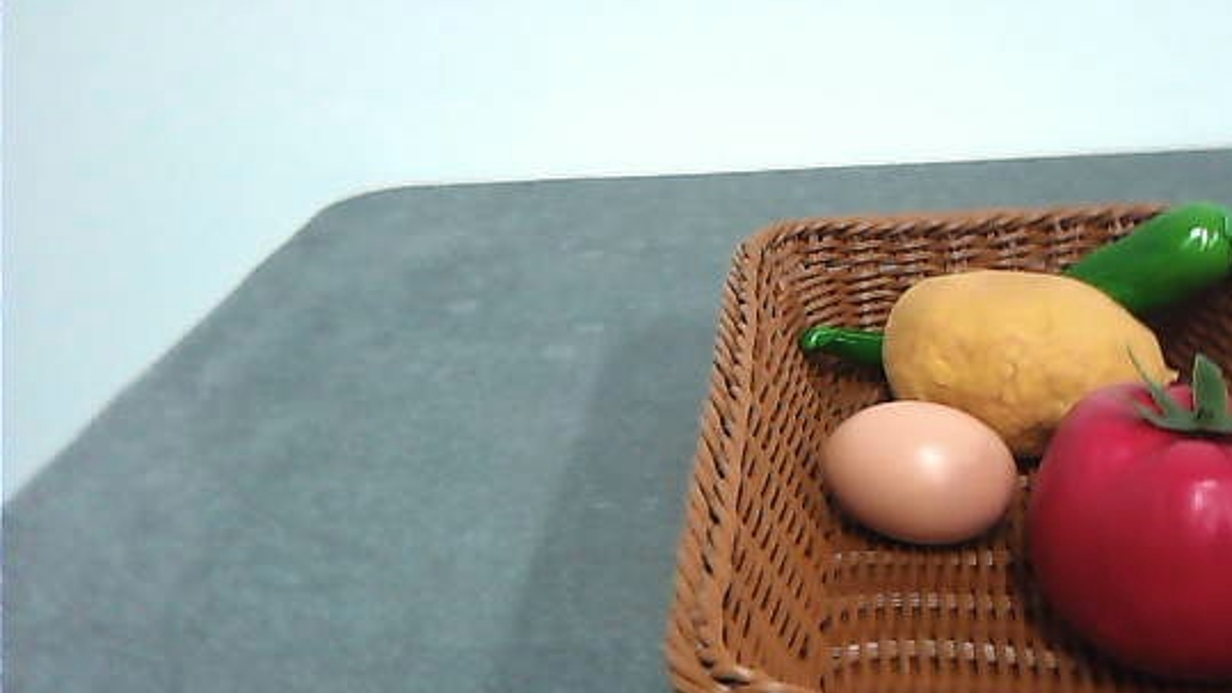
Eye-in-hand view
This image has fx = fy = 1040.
(1) Which object lies further away from the lens, the egg or the tomato?
Solution: the egg
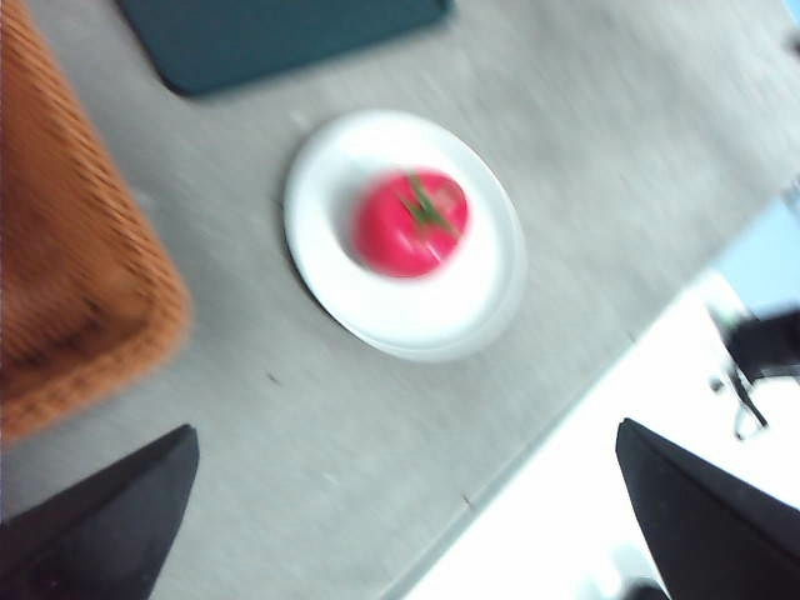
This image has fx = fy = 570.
(2) Which object lies further away from the lens, the plate or the tomato?
Solution: the plate
